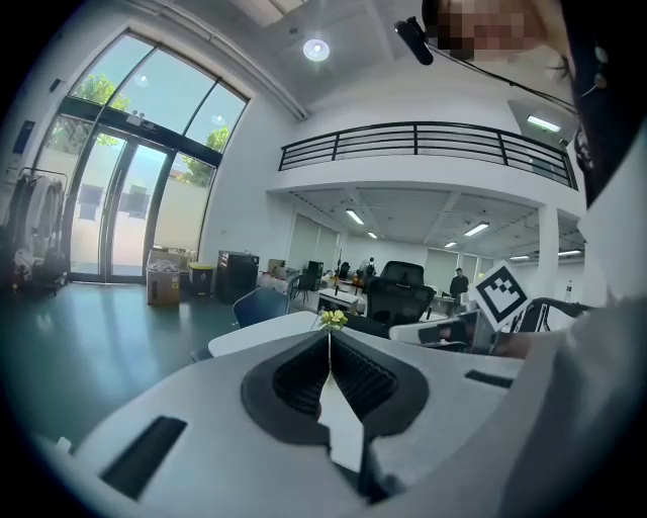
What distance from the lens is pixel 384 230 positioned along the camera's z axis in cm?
543.3

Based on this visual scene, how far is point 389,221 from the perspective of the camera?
4555 mm

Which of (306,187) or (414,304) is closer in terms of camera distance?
(414,304)

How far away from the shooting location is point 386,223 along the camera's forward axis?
475.9 cm

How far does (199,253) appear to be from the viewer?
250.2 centimetres

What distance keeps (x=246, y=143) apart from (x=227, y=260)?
256.9 centimetres

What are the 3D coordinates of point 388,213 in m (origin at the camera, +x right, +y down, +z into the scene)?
(1.794, -1.217, 4.034)

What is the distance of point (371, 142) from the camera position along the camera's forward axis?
231.3 centimetres

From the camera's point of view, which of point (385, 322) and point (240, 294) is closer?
point (385, 322)

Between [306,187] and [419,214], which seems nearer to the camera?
[306,187]

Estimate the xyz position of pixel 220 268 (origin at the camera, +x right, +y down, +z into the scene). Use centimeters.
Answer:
(-177.7, 19.8, 230.9)

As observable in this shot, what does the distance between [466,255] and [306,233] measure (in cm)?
612.0

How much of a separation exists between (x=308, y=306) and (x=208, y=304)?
2.065 metres

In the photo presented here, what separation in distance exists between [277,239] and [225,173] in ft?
6.494

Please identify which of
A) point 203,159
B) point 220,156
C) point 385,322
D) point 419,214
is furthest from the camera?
point 419,214

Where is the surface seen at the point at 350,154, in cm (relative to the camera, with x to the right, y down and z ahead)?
(47.7, -194.6, 254.8)

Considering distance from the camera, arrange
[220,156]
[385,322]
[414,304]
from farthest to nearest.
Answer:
[220,156] → [385,322] → [414,304]

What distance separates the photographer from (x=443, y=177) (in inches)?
64.41

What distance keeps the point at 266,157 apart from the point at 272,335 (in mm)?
3895

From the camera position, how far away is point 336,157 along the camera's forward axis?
8.868 feet

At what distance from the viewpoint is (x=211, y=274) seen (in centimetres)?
231.0

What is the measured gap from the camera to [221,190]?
8.248 feet

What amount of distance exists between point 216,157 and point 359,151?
2818 millimetres
